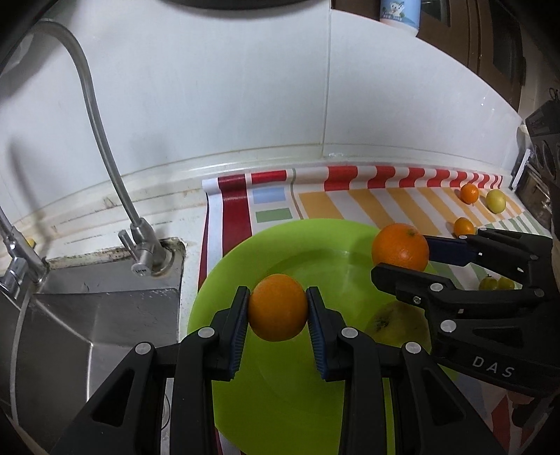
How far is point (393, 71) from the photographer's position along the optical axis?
0.610 ft

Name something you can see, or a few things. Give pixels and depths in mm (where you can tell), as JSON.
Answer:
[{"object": "green plate", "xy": [224, 280], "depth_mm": 167}, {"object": "yellowish fruit", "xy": [399, 324], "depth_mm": 108}, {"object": "yellow fruit", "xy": [495, 200]}]

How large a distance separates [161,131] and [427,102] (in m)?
0.374

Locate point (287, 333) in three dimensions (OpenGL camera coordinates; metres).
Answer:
(0.005, -0.046, -0.097)

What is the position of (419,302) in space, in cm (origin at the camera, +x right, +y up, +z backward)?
(7.3, -3.3, -8.9)

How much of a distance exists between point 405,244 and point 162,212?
276mm

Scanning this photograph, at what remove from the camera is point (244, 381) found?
0.386 feet

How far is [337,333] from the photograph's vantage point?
7.9 cm

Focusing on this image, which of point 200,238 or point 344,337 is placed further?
point 200,238

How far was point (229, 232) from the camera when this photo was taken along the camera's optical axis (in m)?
0.233

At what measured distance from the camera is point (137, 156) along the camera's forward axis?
0.706 feet

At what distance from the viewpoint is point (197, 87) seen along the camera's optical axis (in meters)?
0.178

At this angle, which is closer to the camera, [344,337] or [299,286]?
[344,337]

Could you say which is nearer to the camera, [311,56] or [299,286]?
[299,286]

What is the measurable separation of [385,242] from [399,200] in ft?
0.629

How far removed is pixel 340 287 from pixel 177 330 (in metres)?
0.152

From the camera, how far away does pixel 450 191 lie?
12.04 inches

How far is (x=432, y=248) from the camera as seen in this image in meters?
0.126
